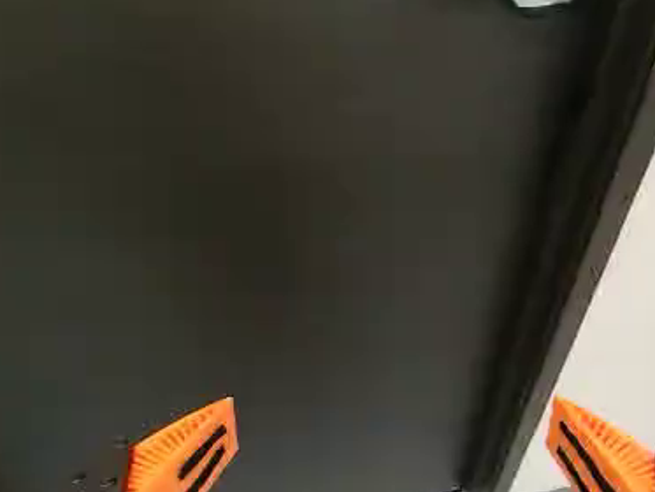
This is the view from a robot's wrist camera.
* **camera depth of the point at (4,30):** 404 mm.
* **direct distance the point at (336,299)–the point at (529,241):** 277 mm.
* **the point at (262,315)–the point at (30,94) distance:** 317 mm.
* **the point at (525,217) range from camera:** 533 mm.
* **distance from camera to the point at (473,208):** 520 mm.
